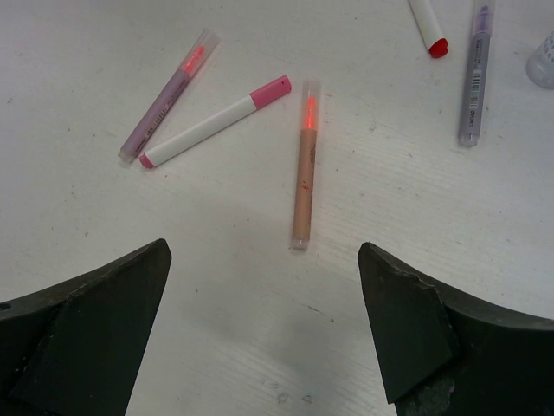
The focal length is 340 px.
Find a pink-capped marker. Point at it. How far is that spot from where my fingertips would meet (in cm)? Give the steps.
Where the fingertips would meet: pixel (262, 251), depth ≈ 14.9 cm
Pink-capped marker: pixel (272, 91), depth ≈ 24.4 cm
Forward = object depth - fingertip depth = 24.4 - 14.9 = 9.5 cm
Right of the fingertips ≈ 0.3 cm
Down from the fingertips ≈ -10.4 cm
Distance = √(forward² + right² + down²) = √(9.5² + 0.3² + (-10.4)²) = 14.1 cm
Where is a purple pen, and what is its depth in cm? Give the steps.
Pixel: (209, 39)
Edge pixels: (123, 160), (214, 32)
Apparent size = √((214 - 123)² + (160 - 32)²) = 157 px
Actual size ≈ 12.2 cm
Depth = focal length · actual size / apparent size = 340 · 12.2 / 157 = 26.4 cm
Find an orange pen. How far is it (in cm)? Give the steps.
Pixel: (312, 87)
Edge pixels: (300, 248), (312, 80)
Apparent size = √((312 - 300)² + (248 - 80)²) = 168 px
Actual size ≈ 12.1 cm
Depth = focal length · actual size / apparent size = 340 · 12.1 / 168 = 24.5 cm
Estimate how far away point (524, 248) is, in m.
0.204
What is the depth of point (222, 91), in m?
0.258
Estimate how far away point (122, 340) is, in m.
0.107
